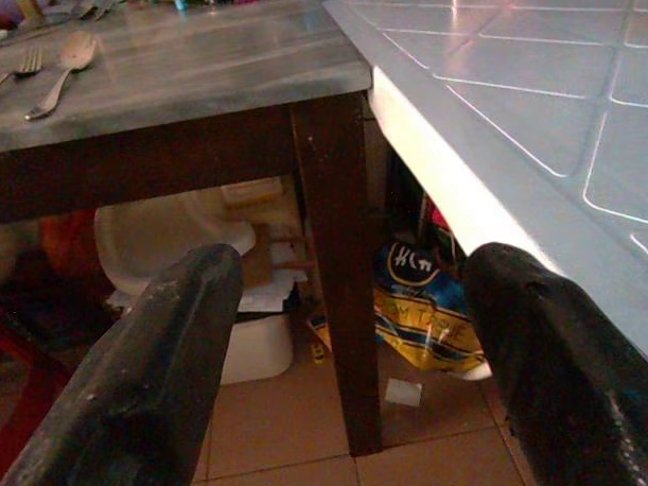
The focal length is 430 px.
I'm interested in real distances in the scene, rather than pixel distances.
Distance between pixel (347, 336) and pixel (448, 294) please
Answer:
Looks like 0.336 m.
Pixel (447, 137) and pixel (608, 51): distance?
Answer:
About 0.181 m.
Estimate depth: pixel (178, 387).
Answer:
That's 0.065 m.
